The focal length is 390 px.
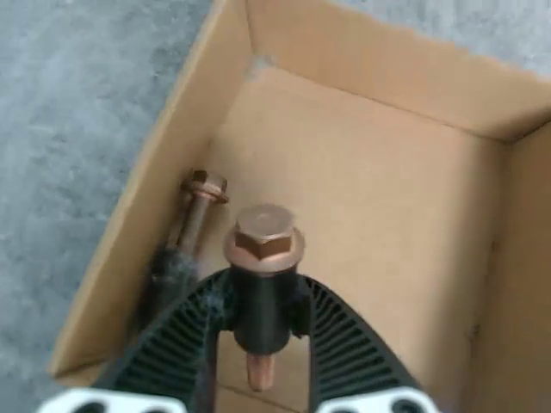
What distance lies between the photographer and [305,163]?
18.8 centimetres

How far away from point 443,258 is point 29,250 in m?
0.187

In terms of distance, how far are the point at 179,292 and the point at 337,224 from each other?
7.6 centimetres

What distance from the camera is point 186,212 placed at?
0.168 m

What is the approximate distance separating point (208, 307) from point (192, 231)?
64mm

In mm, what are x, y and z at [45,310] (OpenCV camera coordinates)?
(-102, 44, 166)

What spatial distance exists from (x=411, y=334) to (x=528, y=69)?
0.516ft

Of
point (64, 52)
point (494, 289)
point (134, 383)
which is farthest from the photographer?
point (64, 52)

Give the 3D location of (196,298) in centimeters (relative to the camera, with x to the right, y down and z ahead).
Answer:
(-2.4, 2.5, 10.7)

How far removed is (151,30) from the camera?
0.203m

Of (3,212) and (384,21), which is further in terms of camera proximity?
(3,212)

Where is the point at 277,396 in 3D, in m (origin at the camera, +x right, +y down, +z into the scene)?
(-0.003, 0.080, 0.164)

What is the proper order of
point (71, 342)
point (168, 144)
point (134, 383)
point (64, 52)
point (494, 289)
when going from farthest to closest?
point (64, 52), point (494, 289), point (168, 144), point (71, 342), point (134, 383)

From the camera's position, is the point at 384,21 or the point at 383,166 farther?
the point at 383,166

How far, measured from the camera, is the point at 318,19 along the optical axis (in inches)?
6.30

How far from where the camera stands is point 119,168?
0.183m

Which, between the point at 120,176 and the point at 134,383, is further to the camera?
the point at 120,176

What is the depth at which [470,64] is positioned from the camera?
156 millimetres

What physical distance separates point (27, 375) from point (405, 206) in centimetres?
18.1

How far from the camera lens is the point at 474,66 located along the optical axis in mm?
156

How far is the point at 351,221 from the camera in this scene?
18.3 centimetres

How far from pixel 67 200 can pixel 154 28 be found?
98 millimetres

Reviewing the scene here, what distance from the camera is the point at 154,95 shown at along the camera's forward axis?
0.636 ft
